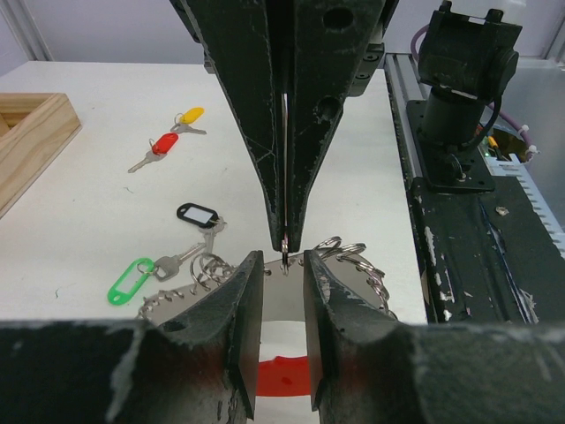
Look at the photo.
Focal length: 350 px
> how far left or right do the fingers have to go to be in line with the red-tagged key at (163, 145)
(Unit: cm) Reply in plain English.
15.5 centimetres left, approximately.
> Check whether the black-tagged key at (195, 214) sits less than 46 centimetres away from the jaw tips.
Yep.
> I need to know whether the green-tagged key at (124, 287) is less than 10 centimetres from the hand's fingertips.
Nope.
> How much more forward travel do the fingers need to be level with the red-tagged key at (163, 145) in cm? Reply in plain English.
26.9 centimetres along the approach axis.
